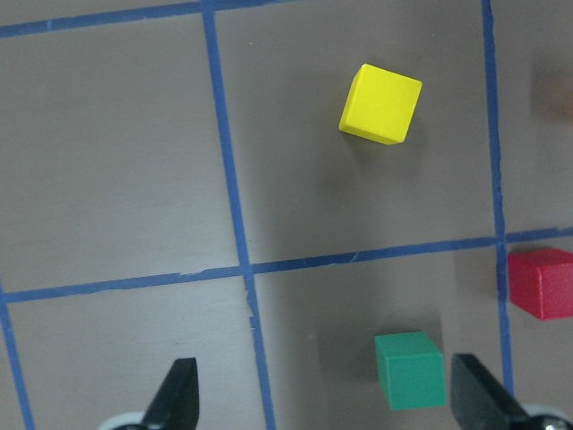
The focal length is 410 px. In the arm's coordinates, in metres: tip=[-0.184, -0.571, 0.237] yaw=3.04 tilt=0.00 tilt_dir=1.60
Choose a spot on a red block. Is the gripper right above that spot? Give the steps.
Red block: pixel (540, 273)
Spot straight below the gripper: (302, 249)
Offset right in the picture: about 0.203 m
Offset up in the picture: about -0.017 m
Picture right, in the arm's axes = (cos(yaw), sin(yaw)) = (cos(3.04), sin(3.04)) = (-0.995, 0.101)
Picture up, in the arm's axes = (-sin(yaw), cos(yaw)) = (-0.101, -0.995)
Move = offset right * picture right + offset up * picture up = 0.203 * (-0.995, 0.101) + (-0.017) * (-0.101, -0.995) = (-0.200, 0.037) m
Goal = tip + move = (-0.184, -0.571) + (-0.200, 0.037) = (-0.384, -0.534) m
Length of the move = sqrt((-0.200)^2 + 0.037^2) = 0.203 m
Lined up (within 0.02 m)? 0.203 >= 0.02, so no
